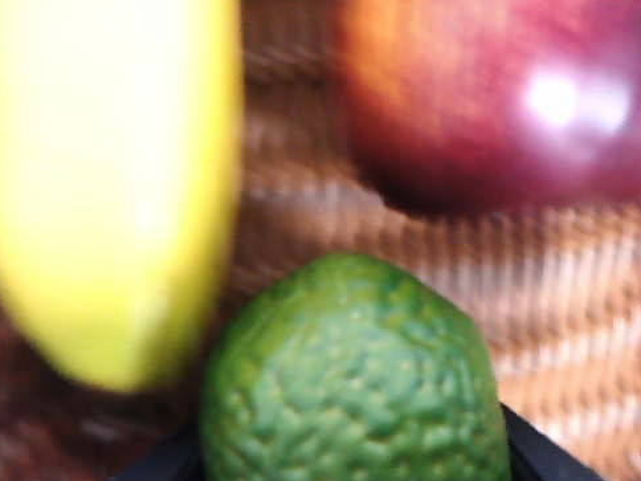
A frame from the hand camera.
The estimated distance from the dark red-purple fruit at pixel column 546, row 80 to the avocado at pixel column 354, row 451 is 2.2 inches.
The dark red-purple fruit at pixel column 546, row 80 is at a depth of 3.2 inches.
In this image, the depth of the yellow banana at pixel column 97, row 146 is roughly 3.5 inches.
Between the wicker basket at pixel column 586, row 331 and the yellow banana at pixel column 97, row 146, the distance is 4.6 inches.
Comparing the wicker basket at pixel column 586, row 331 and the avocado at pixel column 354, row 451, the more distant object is the wicker basket.
